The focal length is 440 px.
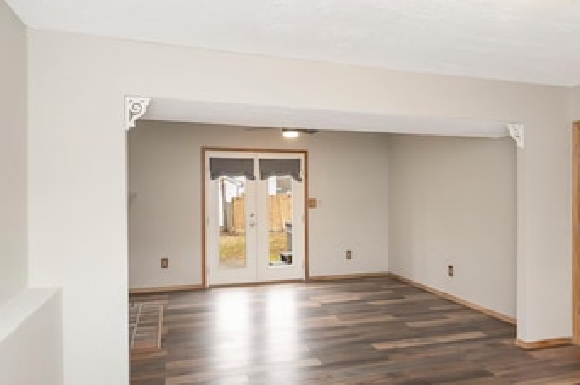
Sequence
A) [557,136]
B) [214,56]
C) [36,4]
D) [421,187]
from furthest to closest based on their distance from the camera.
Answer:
[421,187] > [557,136] > [214,56] > [36,4]

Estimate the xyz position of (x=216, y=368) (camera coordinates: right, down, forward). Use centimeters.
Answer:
(-58, 143, 352)

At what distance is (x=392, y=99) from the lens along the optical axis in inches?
134

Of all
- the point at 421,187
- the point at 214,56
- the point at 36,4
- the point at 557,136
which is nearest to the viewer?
the point at 36,4

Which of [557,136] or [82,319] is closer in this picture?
[82,319]

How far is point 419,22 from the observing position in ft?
8.17

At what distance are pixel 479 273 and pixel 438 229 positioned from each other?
0.98 metres

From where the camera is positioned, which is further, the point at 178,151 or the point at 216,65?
the point at 178,151

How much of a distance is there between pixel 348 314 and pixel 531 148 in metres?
2.65

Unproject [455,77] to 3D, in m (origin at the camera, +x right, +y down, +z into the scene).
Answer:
(1.40, -0.96, 3.59)

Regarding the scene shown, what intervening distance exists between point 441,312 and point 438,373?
180 centimetres

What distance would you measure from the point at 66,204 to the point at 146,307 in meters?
2.87

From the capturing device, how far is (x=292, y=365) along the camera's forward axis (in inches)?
140

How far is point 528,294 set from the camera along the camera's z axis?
375cm

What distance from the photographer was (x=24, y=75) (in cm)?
272

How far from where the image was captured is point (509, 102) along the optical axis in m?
3.72

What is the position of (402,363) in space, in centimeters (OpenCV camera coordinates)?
(95, 143, 353)

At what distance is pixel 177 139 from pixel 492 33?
475cm

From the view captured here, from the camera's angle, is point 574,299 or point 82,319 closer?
point 82,319

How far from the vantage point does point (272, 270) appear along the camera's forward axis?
6813 millimetres

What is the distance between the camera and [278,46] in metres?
2.94

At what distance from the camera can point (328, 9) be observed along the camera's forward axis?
7.67ft

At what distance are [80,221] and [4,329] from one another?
0.96 meters
